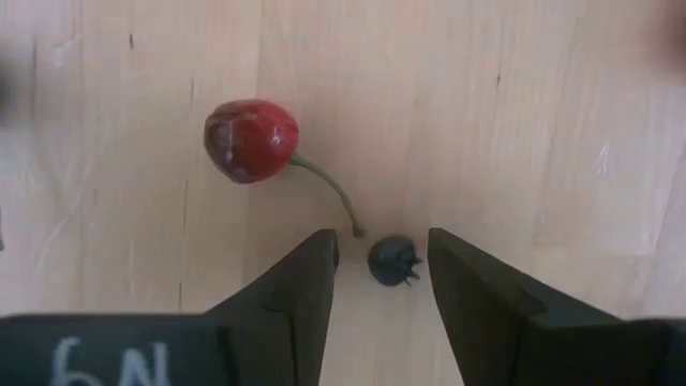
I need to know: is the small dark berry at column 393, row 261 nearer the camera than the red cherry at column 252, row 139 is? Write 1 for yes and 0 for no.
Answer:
0
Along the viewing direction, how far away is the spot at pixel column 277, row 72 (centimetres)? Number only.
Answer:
9.7
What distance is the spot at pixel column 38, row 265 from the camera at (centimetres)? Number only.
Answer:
9.7
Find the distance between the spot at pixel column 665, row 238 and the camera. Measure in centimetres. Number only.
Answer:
12.1
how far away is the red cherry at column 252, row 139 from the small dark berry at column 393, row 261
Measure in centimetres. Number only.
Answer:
5.5
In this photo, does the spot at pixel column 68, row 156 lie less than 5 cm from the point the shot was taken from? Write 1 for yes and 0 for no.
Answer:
0
